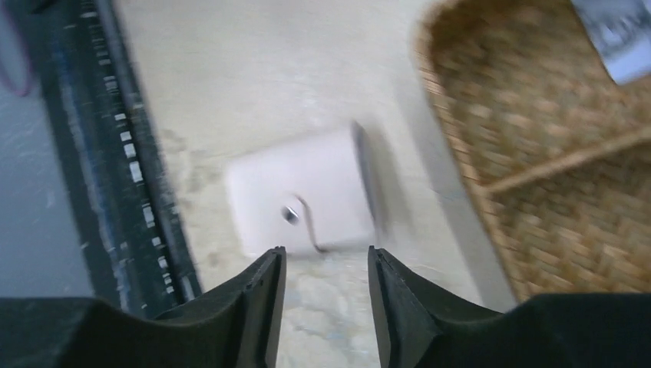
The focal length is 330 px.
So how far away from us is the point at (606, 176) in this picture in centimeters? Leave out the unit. 16.8
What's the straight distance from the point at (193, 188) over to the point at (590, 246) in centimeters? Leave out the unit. 28.6
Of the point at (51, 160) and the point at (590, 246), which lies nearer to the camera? point at (590, 246)
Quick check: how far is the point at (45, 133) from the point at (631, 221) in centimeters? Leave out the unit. 52.0
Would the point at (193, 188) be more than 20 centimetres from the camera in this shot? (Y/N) Y
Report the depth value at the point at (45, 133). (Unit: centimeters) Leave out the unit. 36.9
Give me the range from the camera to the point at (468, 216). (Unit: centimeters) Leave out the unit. 19.9
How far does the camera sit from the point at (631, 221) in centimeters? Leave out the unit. 16.5
